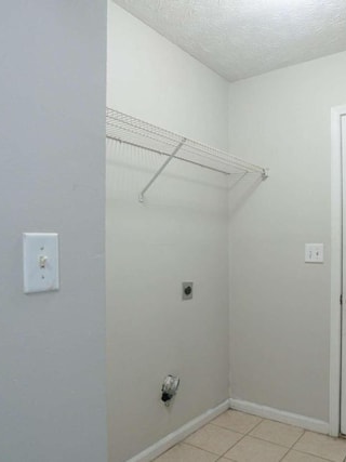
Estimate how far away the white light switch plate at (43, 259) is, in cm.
73.9
